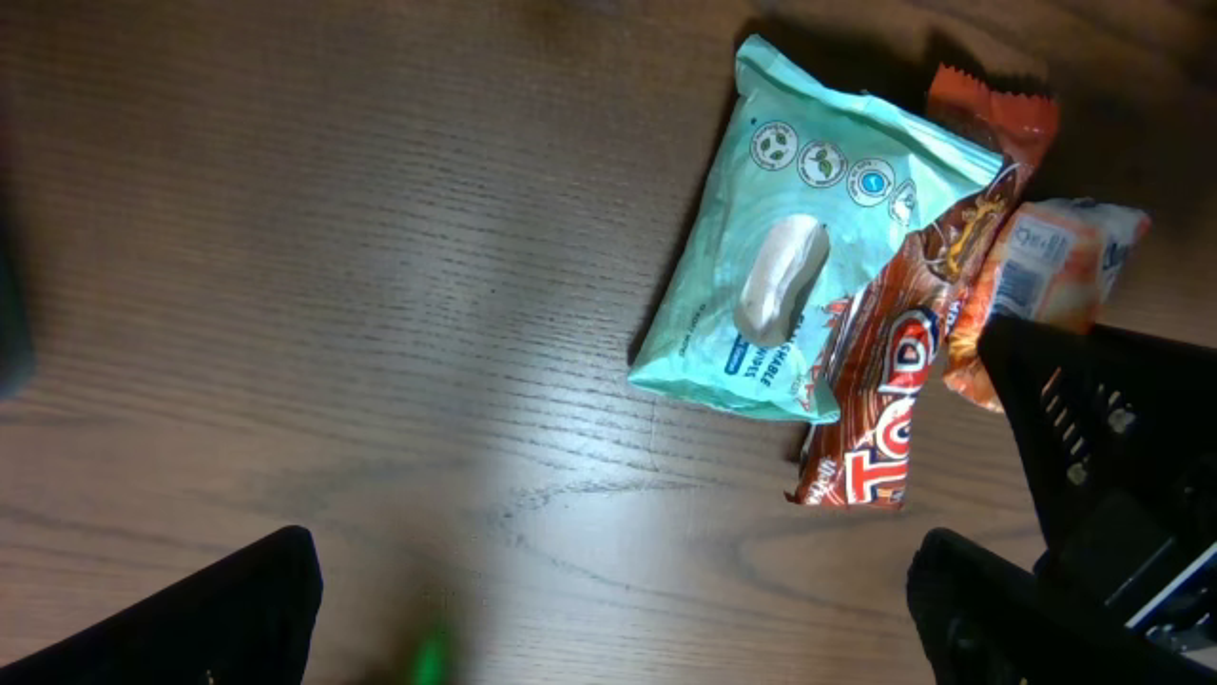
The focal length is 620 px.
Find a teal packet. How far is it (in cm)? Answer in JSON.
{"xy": [839, 172], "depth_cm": 17.9}
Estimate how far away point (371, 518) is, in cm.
28.6
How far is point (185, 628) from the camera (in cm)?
6.7
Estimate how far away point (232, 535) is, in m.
0.289
